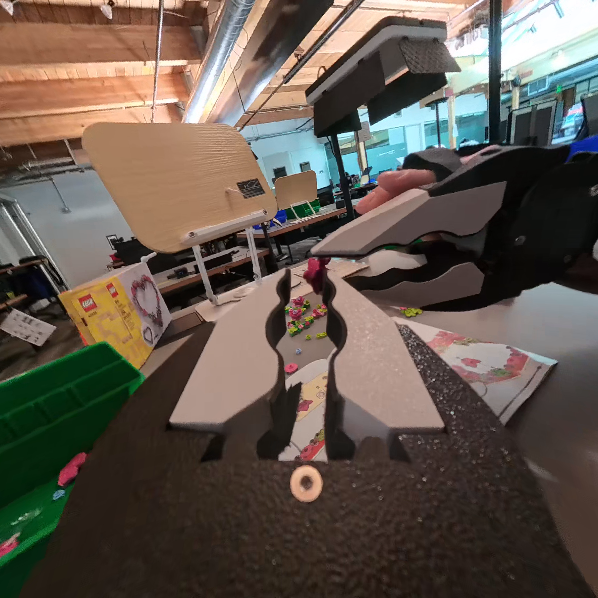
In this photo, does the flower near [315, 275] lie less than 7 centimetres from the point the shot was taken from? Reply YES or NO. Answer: NO.
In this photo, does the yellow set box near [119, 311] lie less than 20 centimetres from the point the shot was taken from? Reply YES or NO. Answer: NO.
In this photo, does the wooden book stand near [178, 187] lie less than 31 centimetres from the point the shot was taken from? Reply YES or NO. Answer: NO.
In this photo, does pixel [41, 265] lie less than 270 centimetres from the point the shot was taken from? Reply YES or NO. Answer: NO.
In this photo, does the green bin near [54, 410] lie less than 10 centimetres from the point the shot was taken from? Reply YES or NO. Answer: NO.
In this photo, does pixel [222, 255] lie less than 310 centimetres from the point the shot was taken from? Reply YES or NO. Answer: YES.
